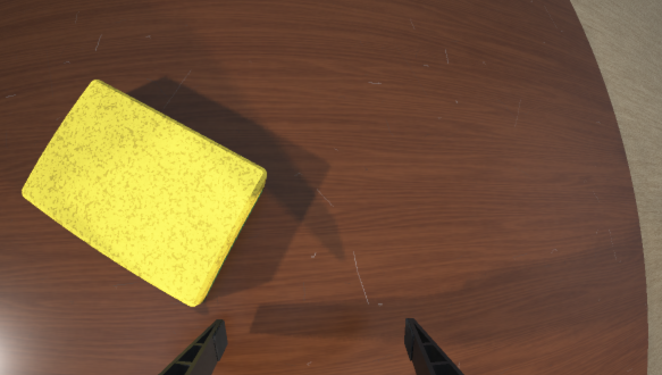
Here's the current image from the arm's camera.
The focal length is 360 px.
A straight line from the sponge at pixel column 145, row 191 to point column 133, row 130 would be 3.0 cm long.
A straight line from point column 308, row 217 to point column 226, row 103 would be 7.7 cm long.
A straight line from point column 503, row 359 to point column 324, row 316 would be 12.0 cm long.
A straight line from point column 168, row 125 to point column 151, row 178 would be 2.6 cm long.
